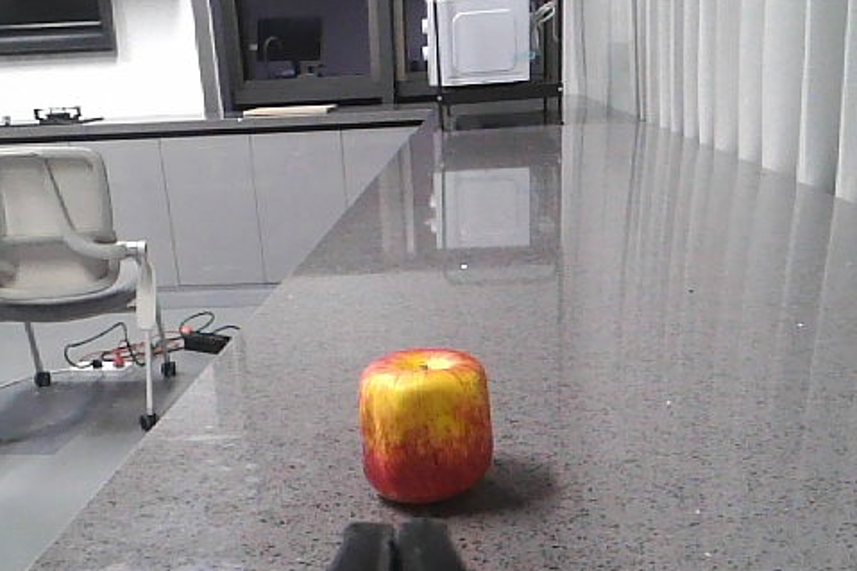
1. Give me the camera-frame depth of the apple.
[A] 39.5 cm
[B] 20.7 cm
A
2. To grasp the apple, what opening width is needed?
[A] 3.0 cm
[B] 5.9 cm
B
